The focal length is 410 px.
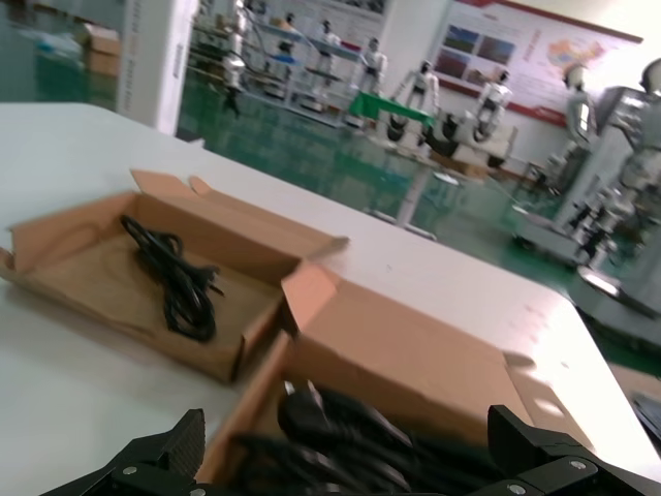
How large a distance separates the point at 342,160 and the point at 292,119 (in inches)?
51.21

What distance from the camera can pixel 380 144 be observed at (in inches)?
71.23

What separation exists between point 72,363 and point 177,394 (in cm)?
8.7

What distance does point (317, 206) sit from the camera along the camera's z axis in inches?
31.77

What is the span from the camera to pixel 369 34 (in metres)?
4.96

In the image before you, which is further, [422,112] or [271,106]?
[271,106]

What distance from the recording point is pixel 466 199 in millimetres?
4252

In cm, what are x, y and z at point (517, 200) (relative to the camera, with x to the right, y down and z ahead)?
(189.7, -50.0, 411.2)

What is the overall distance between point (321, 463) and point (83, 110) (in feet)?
3.17

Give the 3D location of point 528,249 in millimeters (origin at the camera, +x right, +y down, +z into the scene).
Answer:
(1589, -3, 3262)

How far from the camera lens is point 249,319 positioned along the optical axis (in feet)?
1.41

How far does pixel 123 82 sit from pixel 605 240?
2560 millimetres

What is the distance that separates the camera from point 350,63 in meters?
4.91

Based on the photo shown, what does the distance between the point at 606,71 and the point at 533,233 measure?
2788 mm

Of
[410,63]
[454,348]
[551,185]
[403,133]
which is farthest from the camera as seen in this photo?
[410,63]

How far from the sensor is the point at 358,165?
4101 mm

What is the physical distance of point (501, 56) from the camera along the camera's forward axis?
15.650ft

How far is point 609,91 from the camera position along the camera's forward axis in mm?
4321

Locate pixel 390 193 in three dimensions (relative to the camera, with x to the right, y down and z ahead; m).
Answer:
(0.522, -0.499, 3.600)

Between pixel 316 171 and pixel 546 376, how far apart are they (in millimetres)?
3250

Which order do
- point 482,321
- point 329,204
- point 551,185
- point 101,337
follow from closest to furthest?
point 101,337 → point 482,321 → point 329,204 → point 551,185

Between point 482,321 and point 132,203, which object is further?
point 482,321

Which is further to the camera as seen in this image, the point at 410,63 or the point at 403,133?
the point at 410,63
